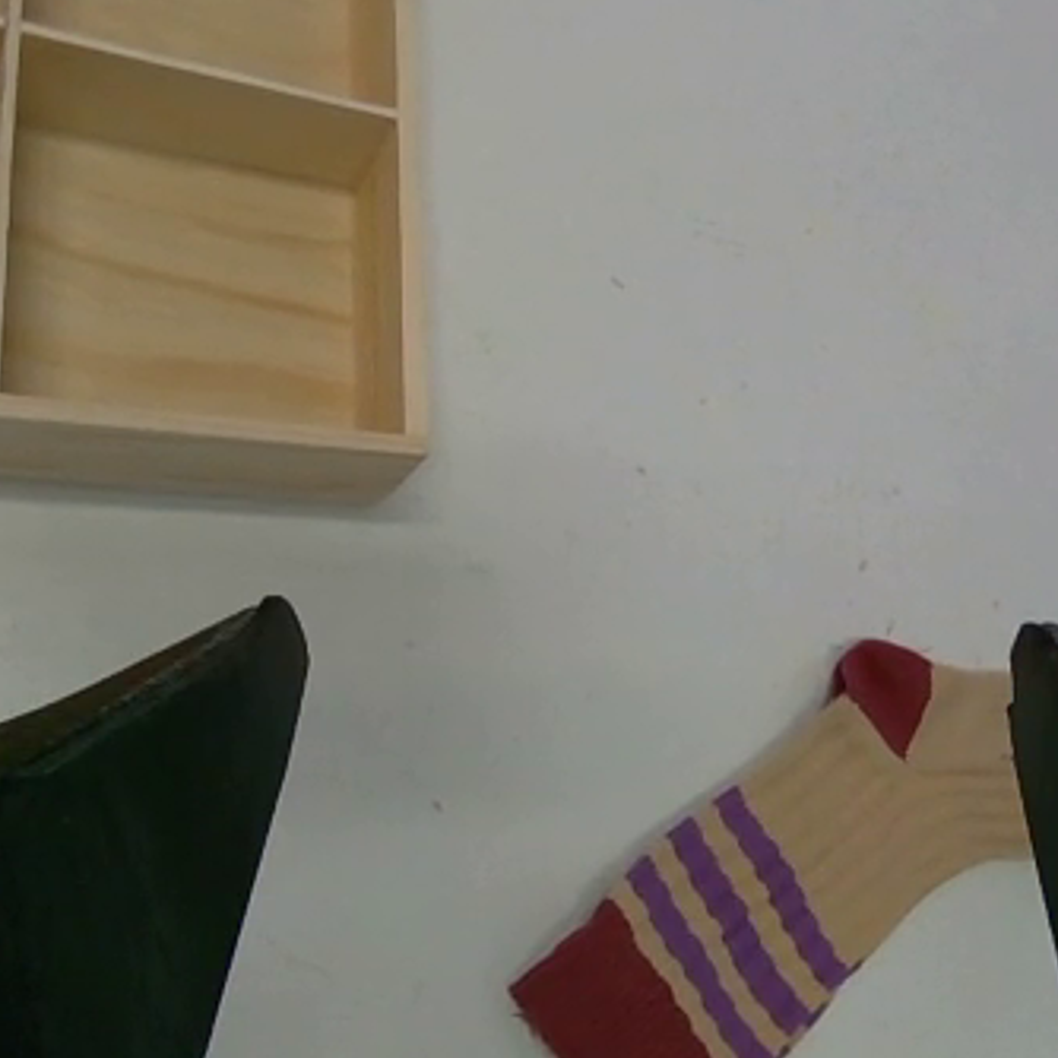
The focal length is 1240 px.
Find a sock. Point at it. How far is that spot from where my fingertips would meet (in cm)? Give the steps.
Where the fingertips would meet: pixel (652, 643), depth ≈ 14.9 cm
Sock: pixel (730, 932), depth ≈ 41.5 cm
Ahead = object depth − fingertip depth = 41.5 − 14.9 = 26.6 cm
Right of the fingertips ≈ 1.5 cm
Down from the fingertips ≈ 12.9 cm
Total distance = √(ahead² + right² + down²) = √(26.6² + 1.5² + 12.9²) = 29.6 cm
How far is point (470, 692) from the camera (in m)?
0.398
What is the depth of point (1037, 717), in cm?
14.0
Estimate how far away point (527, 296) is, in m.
0.453
